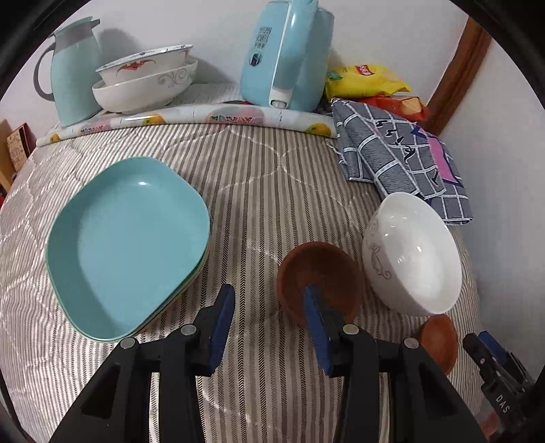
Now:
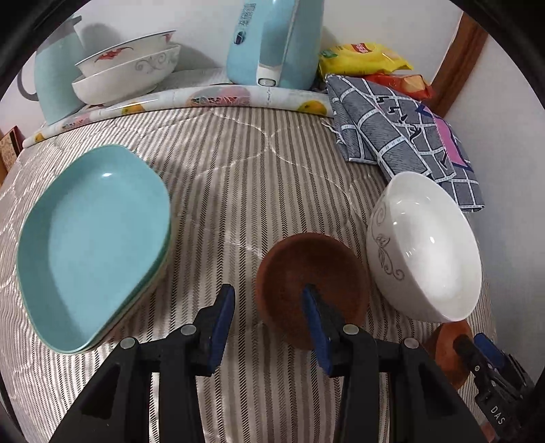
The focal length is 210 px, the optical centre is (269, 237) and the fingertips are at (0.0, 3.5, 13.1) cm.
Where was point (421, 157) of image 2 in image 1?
[412, 178]
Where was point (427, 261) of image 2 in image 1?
[414, 266]
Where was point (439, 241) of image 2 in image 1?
[425, 250]
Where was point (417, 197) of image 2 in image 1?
[406, 213]
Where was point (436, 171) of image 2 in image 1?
[427, 188]
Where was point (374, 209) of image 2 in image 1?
[369, 223]
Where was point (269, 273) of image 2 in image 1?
[285, 275]
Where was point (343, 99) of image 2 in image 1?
[347, 124]
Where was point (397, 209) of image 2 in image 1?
[388, 222]
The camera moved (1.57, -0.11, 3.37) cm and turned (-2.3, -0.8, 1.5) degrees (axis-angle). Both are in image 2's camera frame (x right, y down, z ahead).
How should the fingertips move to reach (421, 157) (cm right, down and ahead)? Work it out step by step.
Match in image 1: (412, 178)
Lens distortion: too large to triangulate
Estimated depth ~ 15.1 cm
Right of the camera ~ 14.5 cm
Down from the camera ~ -7.6 cm
From the fingertips = (right, down, depth) - fingertips = (14.5, -7.6, 15.1) - (0.0, 3.5, 13.1) = (14.5, -11.1, 2.0) cm
Between the fingers? no
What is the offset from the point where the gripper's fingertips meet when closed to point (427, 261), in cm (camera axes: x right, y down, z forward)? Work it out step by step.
Match in image 1: (414, 266)
Lens distortion: too large to triangulate
Estimated depth ~ 15.3 cm
Right of the camera ~ 14.7 cm
Down from the camera ~ 2.2 cm
From the fingertips = (right, down, depth) - fingertips = (14.7, 2.2, 15.3) - (0.0, 3.5, 13.1) = (14.7, -1.3, 2.2) cm
Between the fingers? no
